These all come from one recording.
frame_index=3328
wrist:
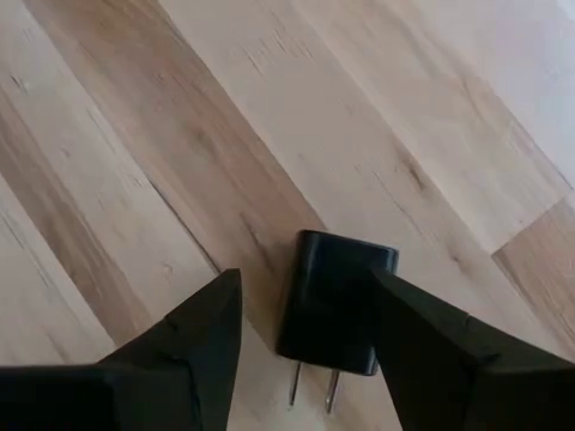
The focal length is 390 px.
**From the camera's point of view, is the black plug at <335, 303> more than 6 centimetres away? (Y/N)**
Y

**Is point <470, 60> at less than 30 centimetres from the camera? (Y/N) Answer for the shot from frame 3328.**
Y

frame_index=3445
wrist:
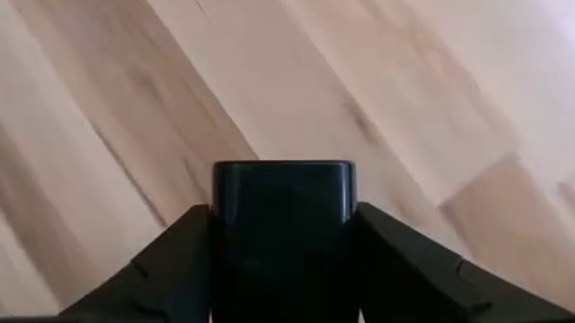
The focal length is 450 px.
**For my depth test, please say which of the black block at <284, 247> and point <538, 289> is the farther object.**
Point <538, 289>

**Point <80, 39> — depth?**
Roughly 16.7 centimetres

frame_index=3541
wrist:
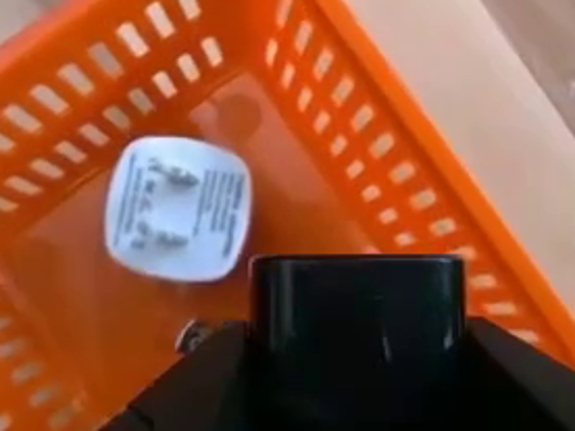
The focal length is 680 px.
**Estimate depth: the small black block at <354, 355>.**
Roughly 9.5 centimetres

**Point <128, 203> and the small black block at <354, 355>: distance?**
Roughly 7.1 centimetres

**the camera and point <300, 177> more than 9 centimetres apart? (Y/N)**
Y

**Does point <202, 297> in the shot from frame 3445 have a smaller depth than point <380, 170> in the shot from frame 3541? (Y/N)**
Y

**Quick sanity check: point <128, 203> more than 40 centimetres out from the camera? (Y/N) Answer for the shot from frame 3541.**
N

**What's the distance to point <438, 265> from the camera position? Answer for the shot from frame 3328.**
Roughly 14.8 centimetres

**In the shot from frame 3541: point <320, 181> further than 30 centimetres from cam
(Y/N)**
N

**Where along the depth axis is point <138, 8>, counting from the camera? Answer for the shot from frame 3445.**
Roughly 17.1 centimetres

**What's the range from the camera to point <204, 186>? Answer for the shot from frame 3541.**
Roughly 14.6 centimetres

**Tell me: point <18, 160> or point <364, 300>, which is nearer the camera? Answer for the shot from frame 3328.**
Point <364, 300>

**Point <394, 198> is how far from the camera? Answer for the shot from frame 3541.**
Roughly 15.4 centimetres

